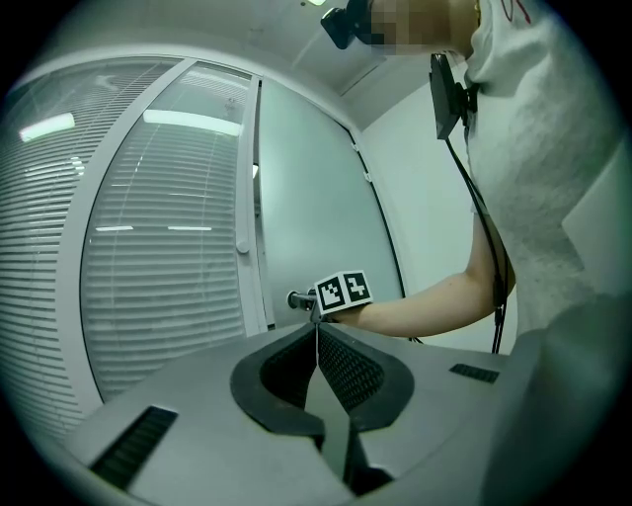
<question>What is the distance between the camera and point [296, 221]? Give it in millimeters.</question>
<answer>508</answer>
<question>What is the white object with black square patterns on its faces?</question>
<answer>It is a marker cube with printed black-and-white fiducial tags.</answer>
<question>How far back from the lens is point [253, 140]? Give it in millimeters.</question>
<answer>463</answer>
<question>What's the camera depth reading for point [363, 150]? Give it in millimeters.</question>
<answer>1128</answer>
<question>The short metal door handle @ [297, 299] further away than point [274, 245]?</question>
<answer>no</answer>
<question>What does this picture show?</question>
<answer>A fisheye view from a gripper shows a person in a light grey top reaching an arm out near a door, beside glass panels with horizontal blinds.</answer>
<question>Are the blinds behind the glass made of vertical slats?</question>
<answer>No, the slats are horizontal.</answer>
